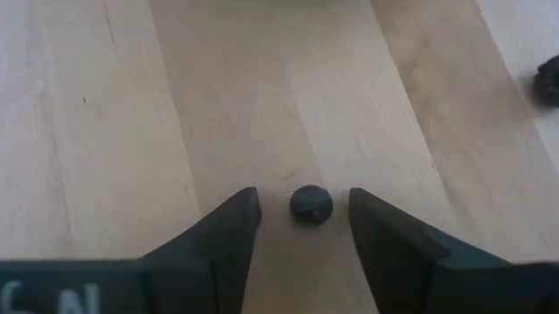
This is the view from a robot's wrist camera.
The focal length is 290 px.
What distance separates the spot at (524, 164) from the camera? (in centimetres) Format: JSON
Answer: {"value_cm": 11.5}
At what distance from the camera does the spot at (417, 299) appear? (in centimetres) Format: JSON
Answer: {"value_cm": 6.4}
The spot at (102, 164) from the spot at (407, 149), distance? (in centimetres) Format: JSON
Answer: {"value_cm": 11.5}
Between the spot at (524, 164) and the spot at (417, 299), how far is it? (in centimetres) Format: JSON
Answer: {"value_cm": 8.9}
